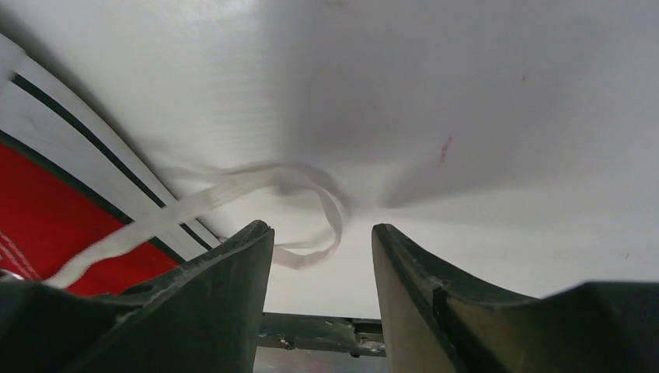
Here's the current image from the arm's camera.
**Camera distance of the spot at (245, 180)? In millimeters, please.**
Somewhere near 153 millimeters.

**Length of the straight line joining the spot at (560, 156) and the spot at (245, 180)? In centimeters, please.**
~12.8 centimeters

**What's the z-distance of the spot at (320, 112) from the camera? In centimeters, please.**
11.7 centimeters, roughly.

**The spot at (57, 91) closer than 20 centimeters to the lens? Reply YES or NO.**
YES

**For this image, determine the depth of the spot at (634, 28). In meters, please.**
That's 0.085 meters.

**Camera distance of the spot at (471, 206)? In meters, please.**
It's roughly 0.152 meters from the lens.

